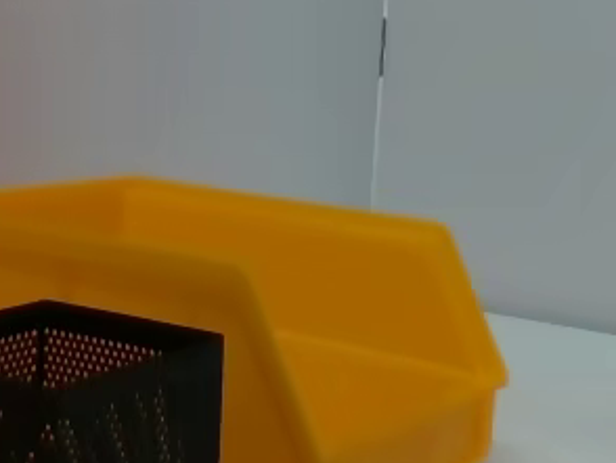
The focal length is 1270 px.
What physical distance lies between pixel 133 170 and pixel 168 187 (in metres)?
0.123

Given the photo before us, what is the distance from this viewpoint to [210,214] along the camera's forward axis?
0.596 metres

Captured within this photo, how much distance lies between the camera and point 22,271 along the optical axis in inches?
19.26

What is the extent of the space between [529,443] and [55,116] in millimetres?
294

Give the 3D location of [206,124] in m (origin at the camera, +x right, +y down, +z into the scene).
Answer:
(-0.062, -0.065, 0.782)

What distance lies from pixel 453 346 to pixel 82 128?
10.28 inches

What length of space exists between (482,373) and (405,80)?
0.460 m

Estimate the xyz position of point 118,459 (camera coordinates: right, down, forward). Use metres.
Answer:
(-0.049, 0.060, 0.340)

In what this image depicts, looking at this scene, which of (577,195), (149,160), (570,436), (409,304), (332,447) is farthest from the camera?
(577,195)

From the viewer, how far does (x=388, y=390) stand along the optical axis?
541 mm

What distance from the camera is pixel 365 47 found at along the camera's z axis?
93.7 cm

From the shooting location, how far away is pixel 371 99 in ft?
3.143

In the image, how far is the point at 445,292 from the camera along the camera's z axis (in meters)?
0.531

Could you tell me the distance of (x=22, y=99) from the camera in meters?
0.649

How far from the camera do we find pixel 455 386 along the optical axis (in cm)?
51.4

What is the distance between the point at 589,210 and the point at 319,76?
214mm

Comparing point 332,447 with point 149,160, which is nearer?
point 332,447

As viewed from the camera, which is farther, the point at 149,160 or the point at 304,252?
the point at 149,160

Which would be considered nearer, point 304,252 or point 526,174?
point 304,252

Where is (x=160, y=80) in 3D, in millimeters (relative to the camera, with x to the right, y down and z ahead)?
(-85, -87, 738)

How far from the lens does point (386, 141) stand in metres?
0.963

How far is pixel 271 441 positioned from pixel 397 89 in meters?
0.564

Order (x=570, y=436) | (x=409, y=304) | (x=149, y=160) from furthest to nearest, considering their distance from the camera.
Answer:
(x=149, y=160) > (x=570, y=436) > (x=409, y=304)
